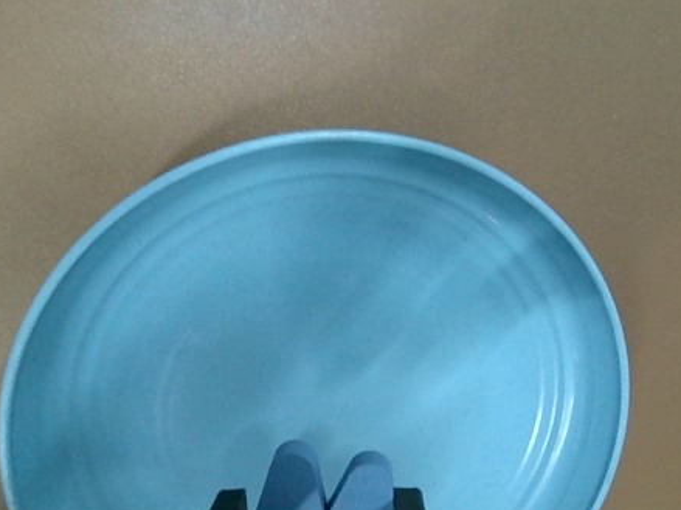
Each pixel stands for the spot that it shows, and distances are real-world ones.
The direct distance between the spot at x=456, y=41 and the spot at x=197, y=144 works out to 8.4 cm.
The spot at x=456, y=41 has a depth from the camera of 18.6 cm.
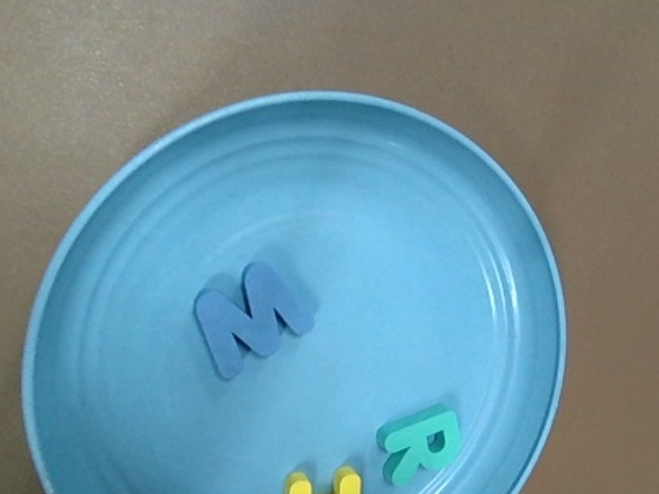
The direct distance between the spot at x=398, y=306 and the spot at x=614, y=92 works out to 13.8 cm.
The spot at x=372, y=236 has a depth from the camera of 24.7 cm.
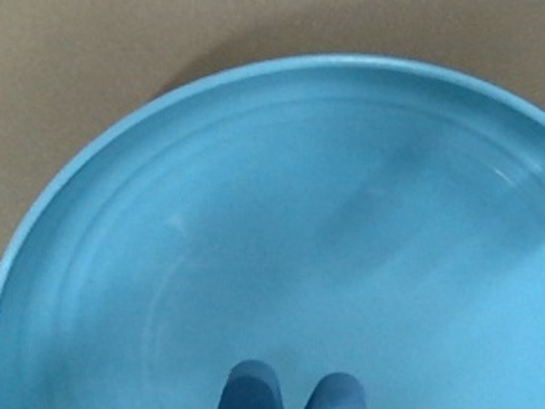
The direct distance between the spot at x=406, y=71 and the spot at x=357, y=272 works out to 6.7 cm.
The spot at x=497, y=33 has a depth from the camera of 19.0 cm.
